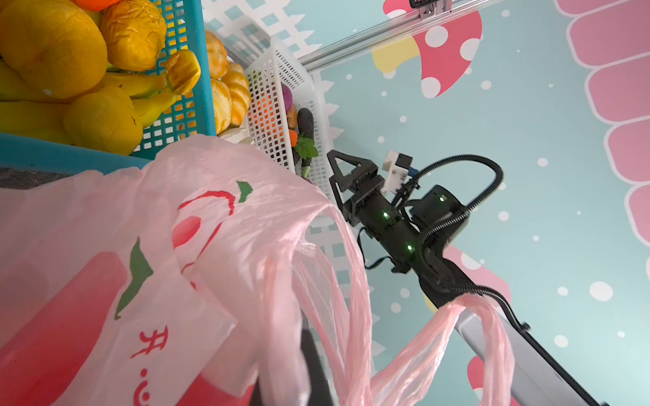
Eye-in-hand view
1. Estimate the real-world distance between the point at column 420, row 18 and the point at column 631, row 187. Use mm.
495
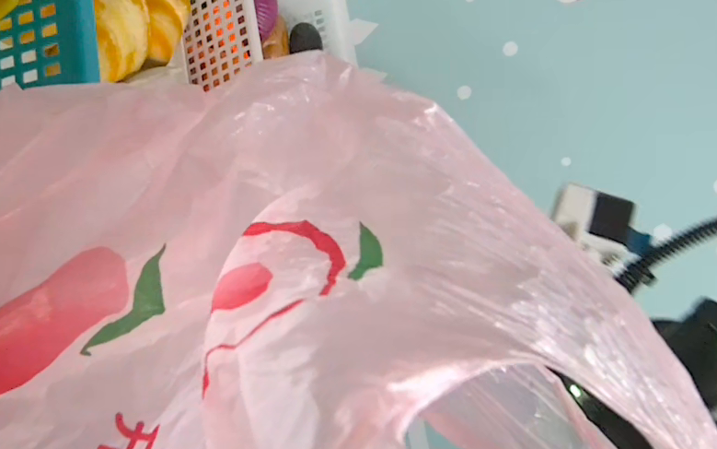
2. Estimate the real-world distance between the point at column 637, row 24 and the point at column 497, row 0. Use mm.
141
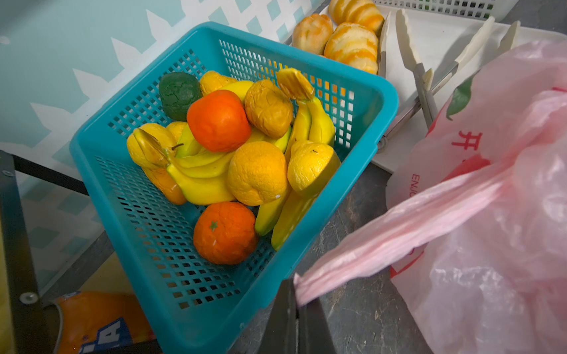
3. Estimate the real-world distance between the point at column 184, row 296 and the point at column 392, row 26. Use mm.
471
